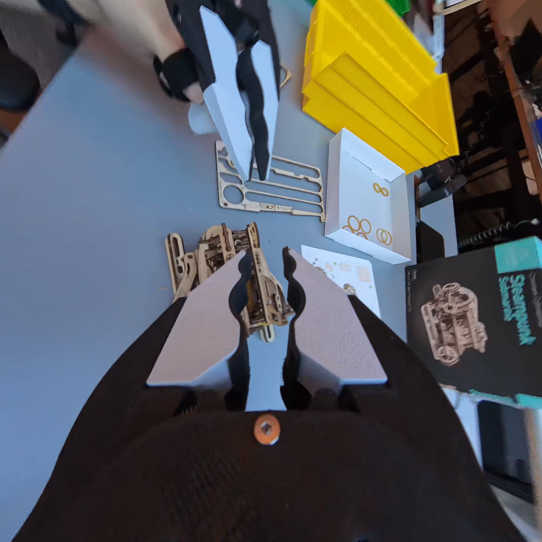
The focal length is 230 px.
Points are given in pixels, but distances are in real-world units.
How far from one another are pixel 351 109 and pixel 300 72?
12.6cm

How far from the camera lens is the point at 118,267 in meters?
0.208

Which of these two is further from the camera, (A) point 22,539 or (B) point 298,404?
(B) point 298,404

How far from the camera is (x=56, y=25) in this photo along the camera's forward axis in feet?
2.898

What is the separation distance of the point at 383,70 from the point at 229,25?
45.8cm

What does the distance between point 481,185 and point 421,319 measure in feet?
11.797

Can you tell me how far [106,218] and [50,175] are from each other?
5.3 cm

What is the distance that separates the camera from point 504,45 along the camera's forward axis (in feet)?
5.420

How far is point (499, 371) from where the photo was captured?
28.1cm

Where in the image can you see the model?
[217, 261]

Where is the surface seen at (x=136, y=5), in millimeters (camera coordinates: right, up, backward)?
(-97, 192, -164)

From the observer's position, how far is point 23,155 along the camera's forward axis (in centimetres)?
19.1

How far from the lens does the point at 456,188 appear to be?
488 mm

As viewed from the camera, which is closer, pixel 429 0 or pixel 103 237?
pixel 103 237

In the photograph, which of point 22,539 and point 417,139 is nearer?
point 22,539

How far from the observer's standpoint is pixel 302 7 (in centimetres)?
45.4

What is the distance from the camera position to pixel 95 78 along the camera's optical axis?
23.1 cm

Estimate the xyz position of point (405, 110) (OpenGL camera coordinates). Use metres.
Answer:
(0.206, 0.246, -0.347)
